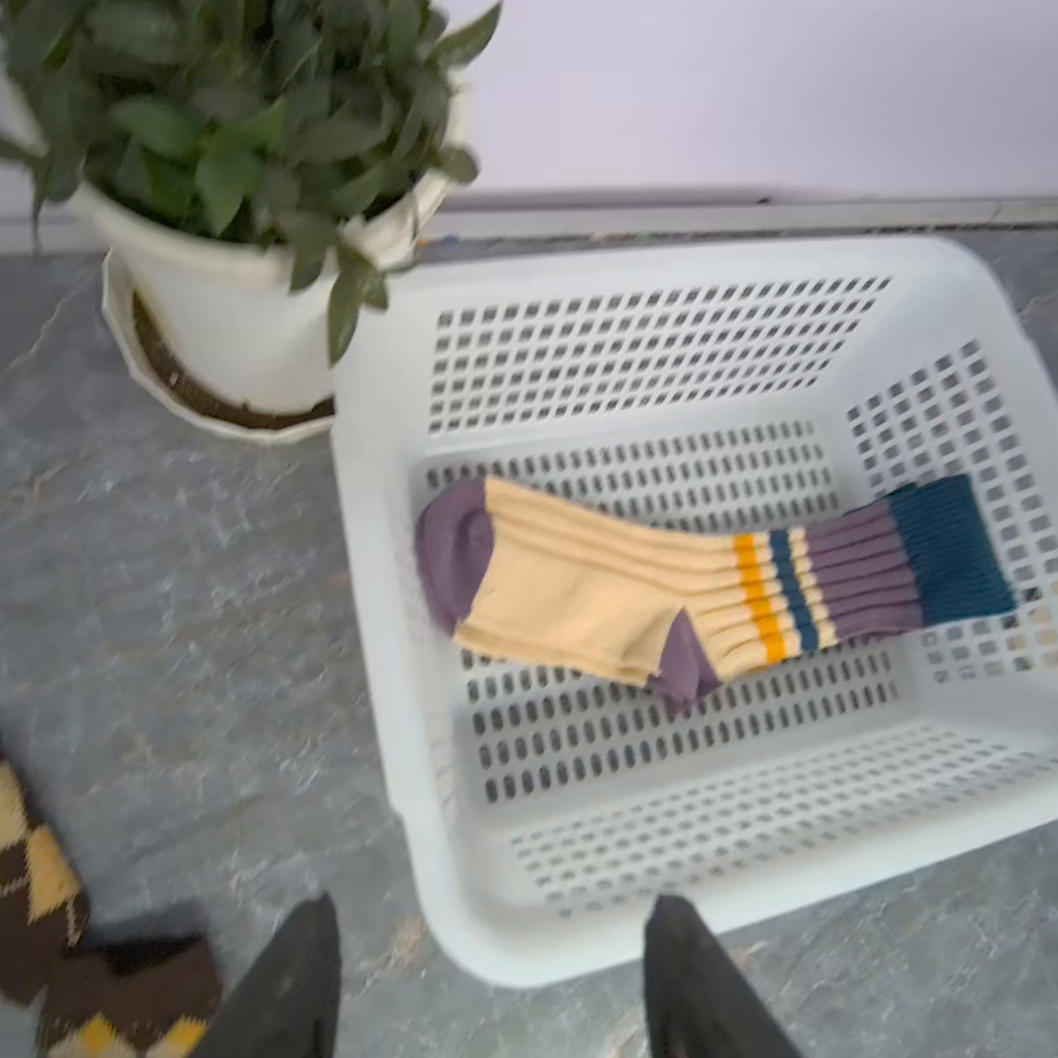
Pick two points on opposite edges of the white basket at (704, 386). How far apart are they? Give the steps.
Physical span ≈ 27.0 cm
Opposite edges: (632, 250), (822, 898)
Apparent span = sqrt((822 - 632)^2 + (898 - 250)^2) = 675 px
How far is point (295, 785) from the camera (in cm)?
32.7
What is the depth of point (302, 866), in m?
0.318
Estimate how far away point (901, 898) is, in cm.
36.9
